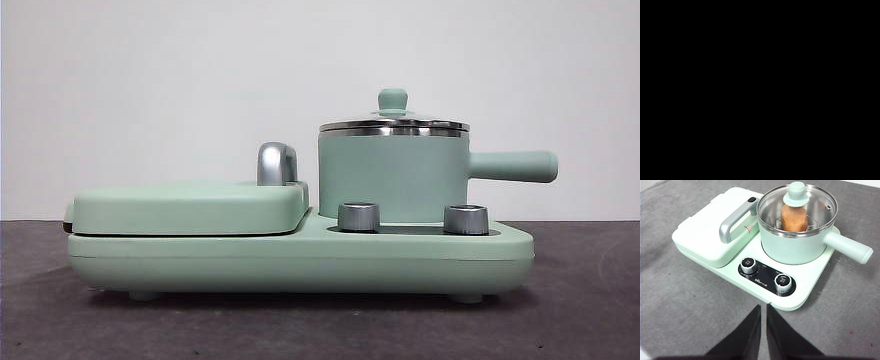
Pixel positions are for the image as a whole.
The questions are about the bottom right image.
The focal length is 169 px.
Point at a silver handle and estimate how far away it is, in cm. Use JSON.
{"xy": [734, 221], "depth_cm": 36.2}
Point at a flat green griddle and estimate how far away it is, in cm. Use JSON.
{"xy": [711, 232], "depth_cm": 40.1}
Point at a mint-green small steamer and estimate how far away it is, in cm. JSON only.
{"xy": [792, 245], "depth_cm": 31.7}
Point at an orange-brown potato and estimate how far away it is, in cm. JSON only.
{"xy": [793, 218], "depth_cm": 33.1}
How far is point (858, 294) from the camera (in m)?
0.371
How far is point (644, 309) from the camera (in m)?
0.401
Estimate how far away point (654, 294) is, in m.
0.425
